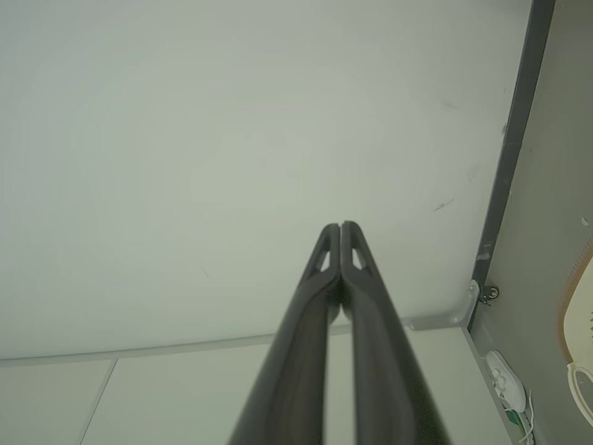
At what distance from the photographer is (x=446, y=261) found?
925mm

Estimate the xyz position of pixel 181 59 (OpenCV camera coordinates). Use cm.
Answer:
(-20.6, -29.6, 57.2)

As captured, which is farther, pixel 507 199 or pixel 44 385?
pixel 44 385

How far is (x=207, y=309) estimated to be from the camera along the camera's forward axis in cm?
100.1

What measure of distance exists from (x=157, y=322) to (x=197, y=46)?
2.731 feet

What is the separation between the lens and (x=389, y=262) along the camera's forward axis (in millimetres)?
917

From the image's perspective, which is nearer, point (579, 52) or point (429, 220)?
point (579, 52)

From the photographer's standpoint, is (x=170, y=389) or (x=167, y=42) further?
(x=170, y=389)

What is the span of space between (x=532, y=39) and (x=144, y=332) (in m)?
1.307

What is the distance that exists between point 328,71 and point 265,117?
155mm

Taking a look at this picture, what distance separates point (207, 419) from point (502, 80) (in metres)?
1.062

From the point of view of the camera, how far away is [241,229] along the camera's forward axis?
32.17 inches

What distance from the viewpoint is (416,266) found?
0.931 meters

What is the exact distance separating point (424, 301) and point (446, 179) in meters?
0.469

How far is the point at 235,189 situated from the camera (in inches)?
29.36

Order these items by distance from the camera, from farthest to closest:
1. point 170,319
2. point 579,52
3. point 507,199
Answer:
point 170,319 → point 507,199 → point 579,52

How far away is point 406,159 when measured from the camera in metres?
0.710

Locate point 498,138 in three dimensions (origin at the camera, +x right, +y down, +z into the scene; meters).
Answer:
(0.480, -0.200, 0.682)

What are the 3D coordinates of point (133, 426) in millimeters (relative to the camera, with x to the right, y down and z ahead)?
(-413, 518, 808)

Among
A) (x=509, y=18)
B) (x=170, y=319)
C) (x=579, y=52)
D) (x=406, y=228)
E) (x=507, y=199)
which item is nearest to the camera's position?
(x=579, y=52)

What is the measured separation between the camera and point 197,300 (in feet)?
3.190

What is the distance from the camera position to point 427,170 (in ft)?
2.399

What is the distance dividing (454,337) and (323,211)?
588 mm
